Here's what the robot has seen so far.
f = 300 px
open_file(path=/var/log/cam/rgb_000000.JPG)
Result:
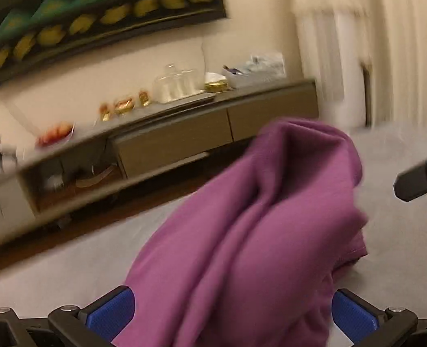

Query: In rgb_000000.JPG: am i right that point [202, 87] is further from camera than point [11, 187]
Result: Yes.
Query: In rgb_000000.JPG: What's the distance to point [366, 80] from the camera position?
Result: About 1.72 meters.
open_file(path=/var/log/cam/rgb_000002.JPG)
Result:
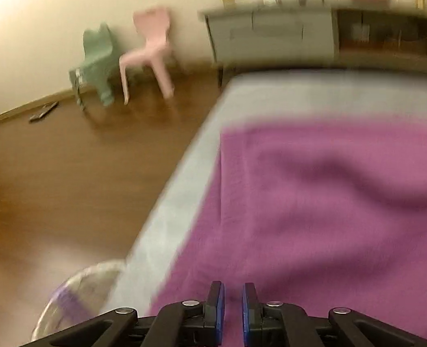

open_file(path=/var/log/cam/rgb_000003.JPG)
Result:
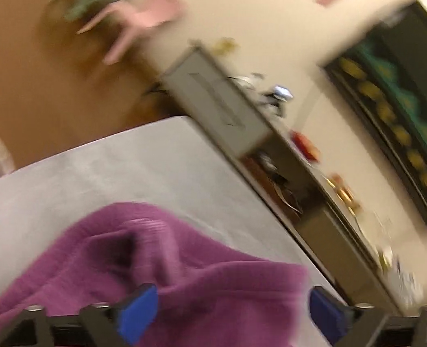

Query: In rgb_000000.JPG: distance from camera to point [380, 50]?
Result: About 1.58 meters.
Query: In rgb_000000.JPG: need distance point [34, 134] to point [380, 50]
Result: About 2.07 meters.
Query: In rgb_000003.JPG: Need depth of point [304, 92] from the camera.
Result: About 1.72 meters.
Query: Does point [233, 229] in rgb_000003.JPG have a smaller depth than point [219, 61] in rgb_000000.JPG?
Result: Yes.
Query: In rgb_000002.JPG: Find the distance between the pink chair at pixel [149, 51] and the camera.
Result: About 1.66 meters.
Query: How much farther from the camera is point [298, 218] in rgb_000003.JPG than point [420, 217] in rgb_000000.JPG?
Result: 1.31 meters.
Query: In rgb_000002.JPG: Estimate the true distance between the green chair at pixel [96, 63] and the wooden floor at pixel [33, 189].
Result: About 0.91 meters.
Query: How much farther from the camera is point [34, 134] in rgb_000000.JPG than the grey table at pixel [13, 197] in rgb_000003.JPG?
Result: 1.28 meters.
